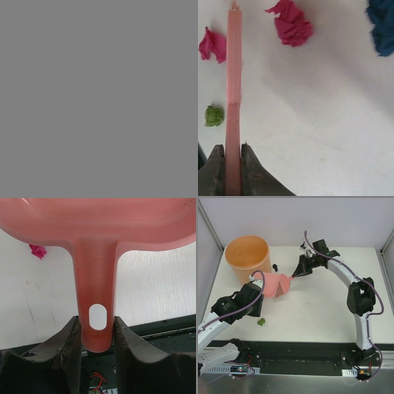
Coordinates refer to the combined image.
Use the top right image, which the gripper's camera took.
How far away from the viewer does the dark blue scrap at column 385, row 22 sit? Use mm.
220 millimeters from the camera.
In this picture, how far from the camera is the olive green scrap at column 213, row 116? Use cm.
The olive green scrap at column 213, row 116 sits about 40.5 centimeters away.
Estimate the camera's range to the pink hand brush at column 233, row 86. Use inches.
Around 5.0 inches.
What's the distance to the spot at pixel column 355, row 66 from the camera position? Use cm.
The spot at pixel column 355, row 66 sits about 25.8 centimeters away.
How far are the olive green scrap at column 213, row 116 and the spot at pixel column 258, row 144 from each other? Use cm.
Straight line: 9.6 centimeters.
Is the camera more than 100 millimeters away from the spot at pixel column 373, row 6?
Yes
